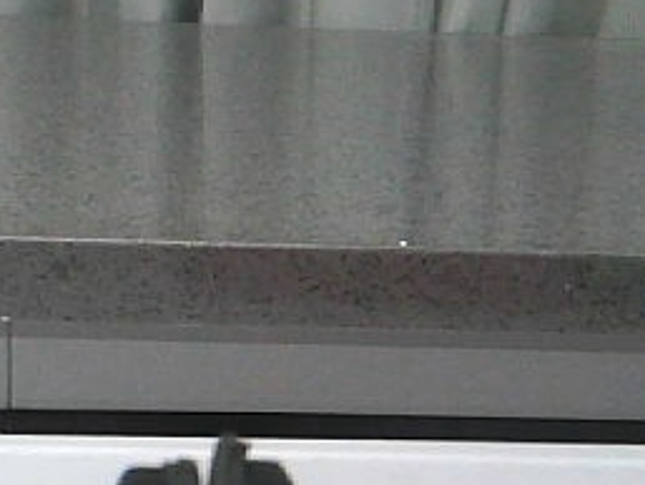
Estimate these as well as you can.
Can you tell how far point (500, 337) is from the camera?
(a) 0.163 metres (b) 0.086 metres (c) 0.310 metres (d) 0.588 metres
d
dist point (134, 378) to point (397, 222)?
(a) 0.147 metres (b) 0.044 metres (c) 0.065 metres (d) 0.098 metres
a
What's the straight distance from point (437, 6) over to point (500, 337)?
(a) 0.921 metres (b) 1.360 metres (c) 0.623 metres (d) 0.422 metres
c
